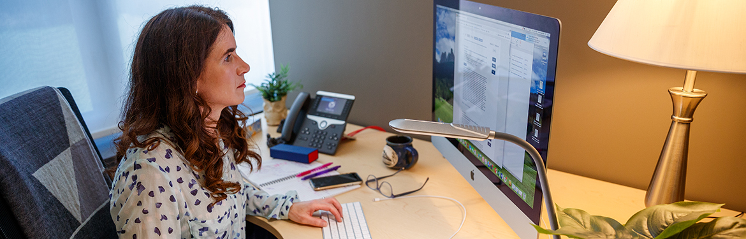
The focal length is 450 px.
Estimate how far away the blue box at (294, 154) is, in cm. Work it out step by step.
Edge pixels: (269, 150), (318, 157)
Actual size ≈ 16.4 cm
Size in the image = √((318 - 269)² + (157 - 150)²) = 49 px
Distance from the camera = focal length × actual size / size in the image = 450 × 16.4 / 49 = 150.6 cm
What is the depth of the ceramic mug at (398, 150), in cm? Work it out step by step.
Edge pixels: (382, 153), (418, 153)
Actual size ≈ 11.1 cm
Size in the image = 418 - 382 = 36 px
Distance from the camera = focal length × actual size / size in the image = 450 × 11.1 / 36 = 138.8 cm
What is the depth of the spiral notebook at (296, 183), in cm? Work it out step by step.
Edge pixels: (244, 178), (360, 185)
Actual size ≈ 35.2 cm
Size in the image = √((360 - 244)² + (185 - 178)²) = 116 px
Distance from the camera = focal length × actual size / size in the image = 450 × 35.2 / 116 = 136.6 cm
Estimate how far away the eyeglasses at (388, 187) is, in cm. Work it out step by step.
Edge pixels: (368, 188), (429, 177)
Actual size ≈ 18.0 cm
Size in the image = √((429 - 368)² + (188 - 177)²) = 62 px
Distance from the camera = focal length × actual size / size in the image = 450 × 18.0 / 62 = 130.6 cm
